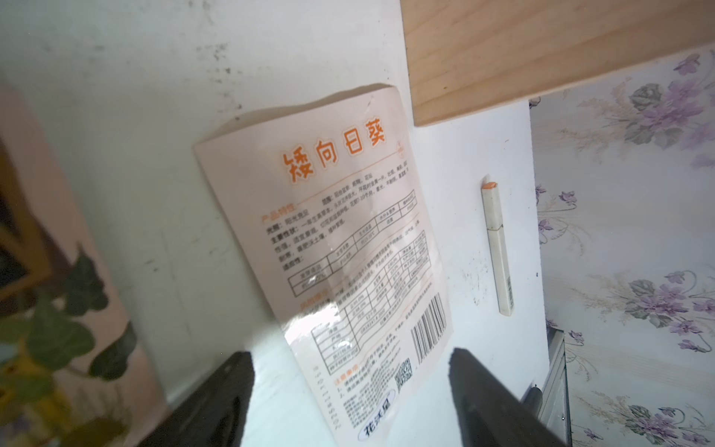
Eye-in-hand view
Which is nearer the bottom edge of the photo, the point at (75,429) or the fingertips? The point at (75,429) is closer to the bottom edge than the fingertips.
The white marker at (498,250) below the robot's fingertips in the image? No.
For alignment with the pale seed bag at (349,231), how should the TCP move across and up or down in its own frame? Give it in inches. Shift 0.1 in to the left and 1.0 in up.
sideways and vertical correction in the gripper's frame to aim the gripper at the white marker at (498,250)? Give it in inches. To line the gripper up with the white marker at (498,250) in its own frame, it should move 5.3 in to the right and 1.6 in down.
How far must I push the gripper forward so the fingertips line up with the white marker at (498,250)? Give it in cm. 13.2 cm from the fingertips.
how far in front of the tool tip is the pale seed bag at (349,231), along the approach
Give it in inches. 2.0 in from the fingertips.
